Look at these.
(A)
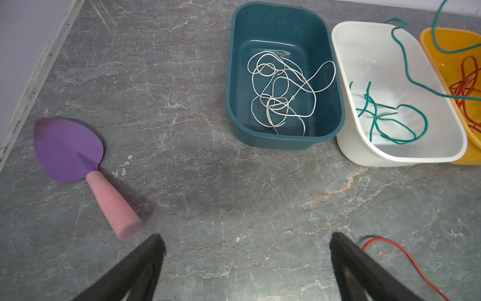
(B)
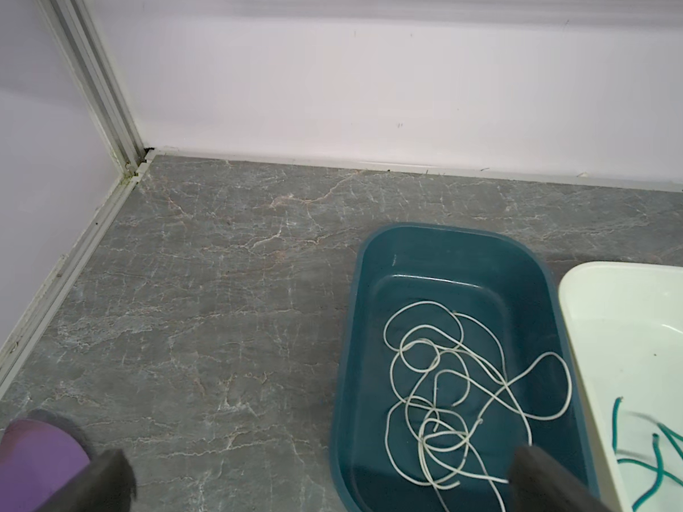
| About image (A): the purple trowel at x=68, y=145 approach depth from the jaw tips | 6.2 inches. |
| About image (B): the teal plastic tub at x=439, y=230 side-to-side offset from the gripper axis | Right by 4.9 inches. |
